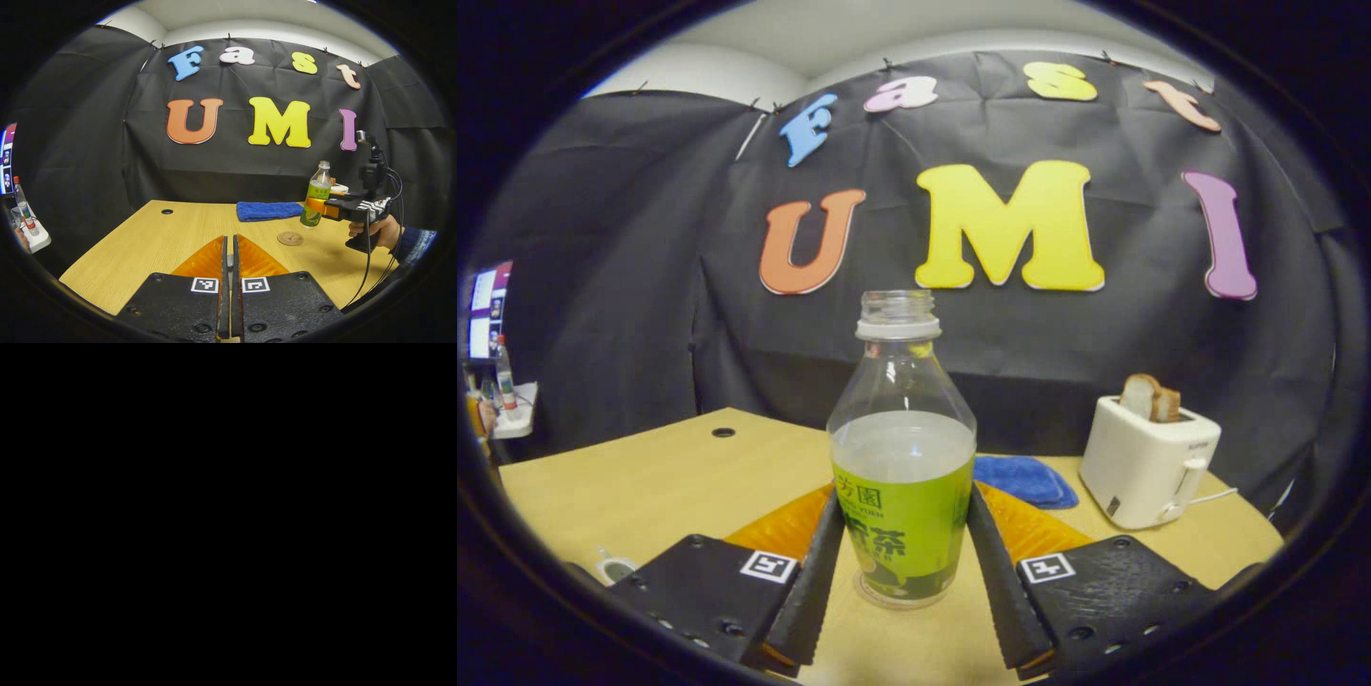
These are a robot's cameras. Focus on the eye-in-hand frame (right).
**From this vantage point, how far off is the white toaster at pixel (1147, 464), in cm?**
roughly 24.6 cm

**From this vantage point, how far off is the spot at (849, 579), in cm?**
roughly 20.0 cm

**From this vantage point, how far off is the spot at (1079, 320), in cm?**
roughly 46.5 cm

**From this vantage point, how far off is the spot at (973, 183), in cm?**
roughly 54.0 cm

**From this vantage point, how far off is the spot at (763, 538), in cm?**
roughly 7.8 cm

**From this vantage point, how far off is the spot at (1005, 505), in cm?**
roughly 11.2 cm

